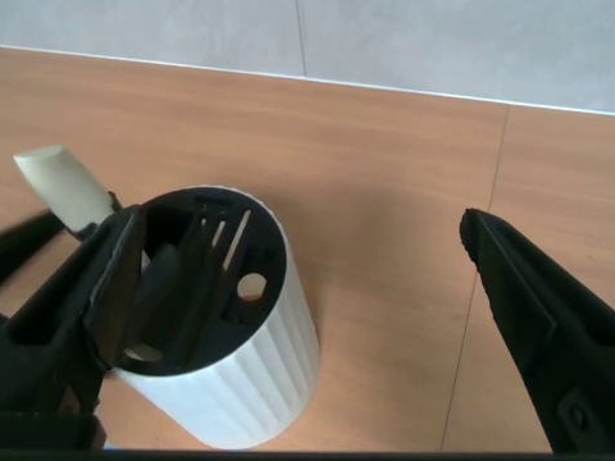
Q: Tell which is farther away: the surface at column 552, row 185 or the surface at column 372, row 389.
A: surface at column 552, row 185
Q: Give me the range from the camera to the surface at column 42, row 341. Use centimetres. Number only.
A: 7.9
Q: What's the range from the camera to the surface at column 487, row 124? Use centimetres. Number only.
A: 59.9
Q: Next, the distance between the surface at column 552, row 185 and the surface at column 181, row 69. Use centimetres. Number only.
A: 65.3
Q: How far into the scene is the surface at column 181, row 69, counting from the camera? Use centimetres. Number only.
A: 78.5
Q: How far into the scene is the surface at column 475, row 351, counting from the camera? Use centimetres. Number only.
A: 43.0
Q: How far is the surface at column 89, row 106 from me, looking through this camera? Use centimetres. Number only.
A: 78.6
